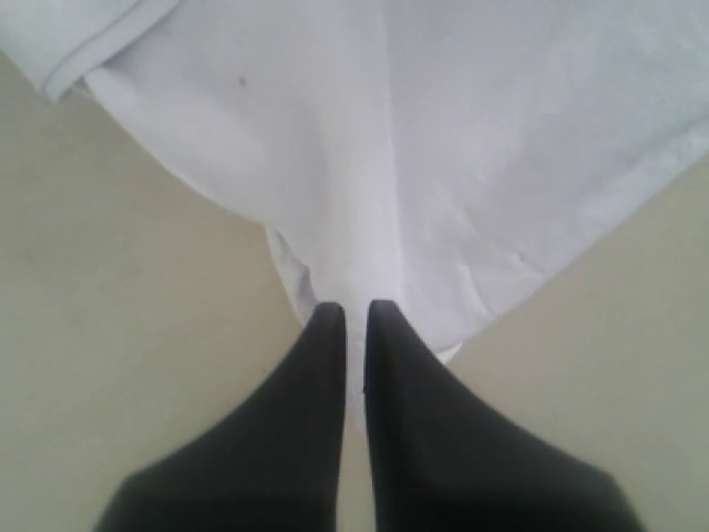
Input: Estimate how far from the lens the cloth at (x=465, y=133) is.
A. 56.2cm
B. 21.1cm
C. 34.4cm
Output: B.
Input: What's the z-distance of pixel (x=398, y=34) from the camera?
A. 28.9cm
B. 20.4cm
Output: B.
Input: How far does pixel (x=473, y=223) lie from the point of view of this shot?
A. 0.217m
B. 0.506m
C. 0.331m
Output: A.
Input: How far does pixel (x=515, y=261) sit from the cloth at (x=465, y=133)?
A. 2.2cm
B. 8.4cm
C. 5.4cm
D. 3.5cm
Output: C.
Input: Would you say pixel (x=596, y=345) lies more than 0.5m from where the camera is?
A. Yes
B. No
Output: B.
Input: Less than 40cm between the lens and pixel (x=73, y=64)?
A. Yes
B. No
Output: A.
